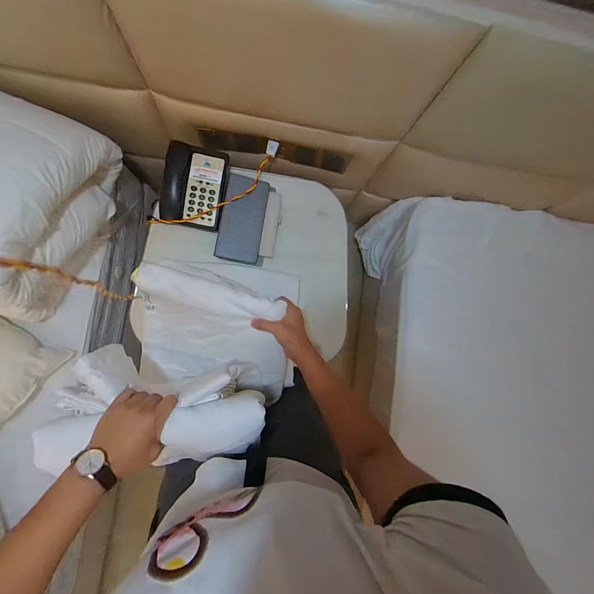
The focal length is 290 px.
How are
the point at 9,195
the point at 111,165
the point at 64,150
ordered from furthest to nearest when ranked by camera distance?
the point at 111,165 → the point at 64,150 → the point at 9,195

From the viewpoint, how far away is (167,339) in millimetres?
662

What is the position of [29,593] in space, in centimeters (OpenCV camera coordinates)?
(-27.4, 30.4, 29.7)

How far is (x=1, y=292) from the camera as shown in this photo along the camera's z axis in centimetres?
53.5

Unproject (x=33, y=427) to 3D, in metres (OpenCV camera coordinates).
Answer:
(-0.726, 0.360, 0.800)

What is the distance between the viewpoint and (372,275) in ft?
4.010

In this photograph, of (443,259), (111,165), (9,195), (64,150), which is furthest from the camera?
(443,259)

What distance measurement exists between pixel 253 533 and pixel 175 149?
82.5 cm

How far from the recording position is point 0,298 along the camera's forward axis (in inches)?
21.16

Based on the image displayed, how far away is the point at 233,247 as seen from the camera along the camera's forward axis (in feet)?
2.609

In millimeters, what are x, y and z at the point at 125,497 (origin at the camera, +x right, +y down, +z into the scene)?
(-654, 765, 1108)

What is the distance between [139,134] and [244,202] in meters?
0.413

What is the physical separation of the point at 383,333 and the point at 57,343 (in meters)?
1.037

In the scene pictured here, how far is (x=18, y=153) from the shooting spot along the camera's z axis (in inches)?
23.12

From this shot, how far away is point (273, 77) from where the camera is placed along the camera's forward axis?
767 mm

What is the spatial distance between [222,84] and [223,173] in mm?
234

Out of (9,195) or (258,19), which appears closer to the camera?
(9,195)

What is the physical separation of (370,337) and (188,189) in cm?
93.2

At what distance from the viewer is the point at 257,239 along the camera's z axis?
0.809 metres

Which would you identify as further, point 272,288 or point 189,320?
point 272,288

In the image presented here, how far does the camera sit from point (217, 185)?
78.6 centimetres

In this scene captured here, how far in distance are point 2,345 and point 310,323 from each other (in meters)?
0.797

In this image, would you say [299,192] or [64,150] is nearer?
[64,150]
